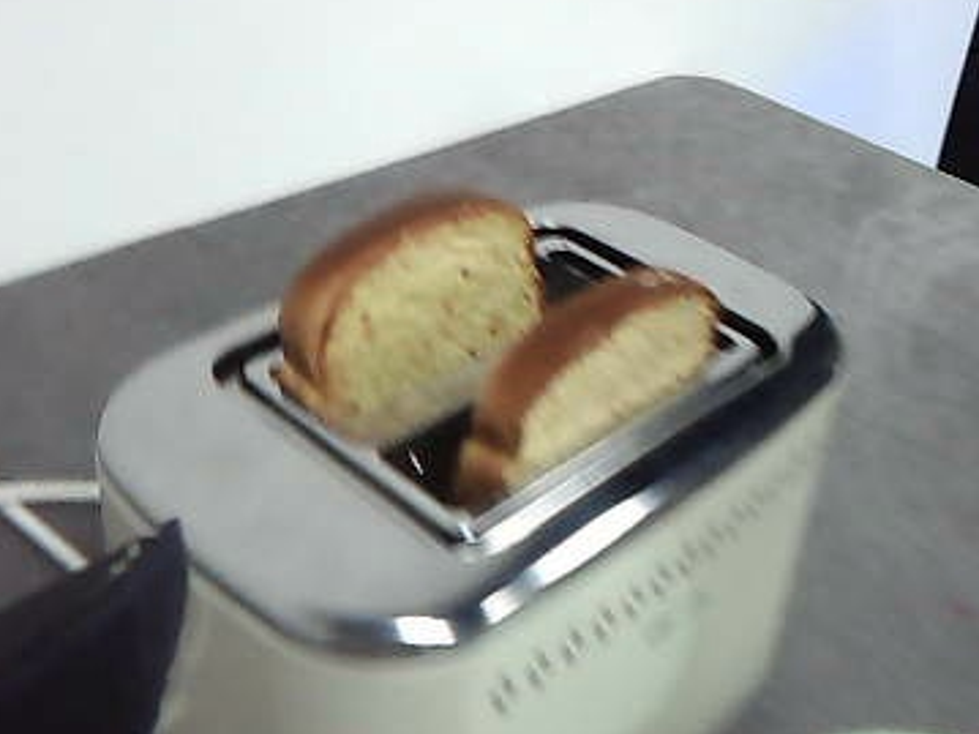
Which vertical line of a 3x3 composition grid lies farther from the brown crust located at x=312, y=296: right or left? right
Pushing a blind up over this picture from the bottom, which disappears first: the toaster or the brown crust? the toaster
